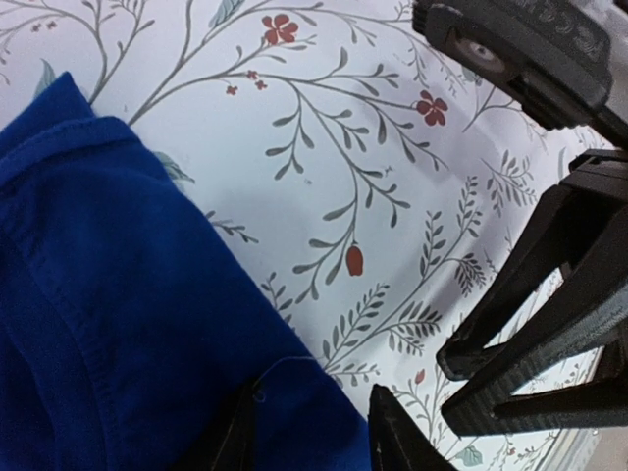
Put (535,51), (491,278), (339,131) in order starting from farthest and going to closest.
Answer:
1. (491,278)
2. (339,131)
3. (535,51)

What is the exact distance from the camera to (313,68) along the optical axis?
0.388 ft

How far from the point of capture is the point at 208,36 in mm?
104

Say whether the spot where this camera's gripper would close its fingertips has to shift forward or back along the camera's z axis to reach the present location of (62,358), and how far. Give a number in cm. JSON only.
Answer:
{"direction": "back", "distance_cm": 2.0}

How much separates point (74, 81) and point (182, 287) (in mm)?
76

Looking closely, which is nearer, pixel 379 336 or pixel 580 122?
pixel 580 122

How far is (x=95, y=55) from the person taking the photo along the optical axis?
0.089m

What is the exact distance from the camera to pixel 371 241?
12.3cm

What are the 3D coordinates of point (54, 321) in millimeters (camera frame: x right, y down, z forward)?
(-73, 26, 74)

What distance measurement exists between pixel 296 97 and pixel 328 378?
0.100 metres

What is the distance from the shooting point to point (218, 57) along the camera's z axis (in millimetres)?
105

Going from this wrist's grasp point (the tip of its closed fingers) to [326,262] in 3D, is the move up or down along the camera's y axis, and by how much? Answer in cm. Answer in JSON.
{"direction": "up", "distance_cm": 4.1}

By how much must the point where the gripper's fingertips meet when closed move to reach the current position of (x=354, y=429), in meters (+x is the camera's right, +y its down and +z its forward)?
(0.015, 0.020, 0.012)

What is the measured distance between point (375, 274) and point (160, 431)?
0.304 ft

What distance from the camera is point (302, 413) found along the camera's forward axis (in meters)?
0.102

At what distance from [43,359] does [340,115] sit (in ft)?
0.426

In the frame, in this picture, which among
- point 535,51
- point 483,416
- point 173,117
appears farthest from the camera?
point 173,117

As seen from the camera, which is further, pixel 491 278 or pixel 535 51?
pixel 491 278

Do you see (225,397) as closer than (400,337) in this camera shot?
Yes

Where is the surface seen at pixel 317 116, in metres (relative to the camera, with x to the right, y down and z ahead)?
(0.002, -0.042, 0.117)

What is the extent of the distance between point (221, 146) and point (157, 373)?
74mm

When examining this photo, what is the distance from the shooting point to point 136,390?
8.2 cm

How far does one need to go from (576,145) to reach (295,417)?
0.871 feet

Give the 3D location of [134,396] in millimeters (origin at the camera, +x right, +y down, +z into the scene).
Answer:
(-52, 49, 82)

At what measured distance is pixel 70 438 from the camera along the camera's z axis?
0.070m

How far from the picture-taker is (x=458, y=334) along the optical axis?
4.22 inches

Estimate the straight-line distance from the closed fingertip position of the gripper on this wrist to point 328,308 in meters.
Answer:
0.033
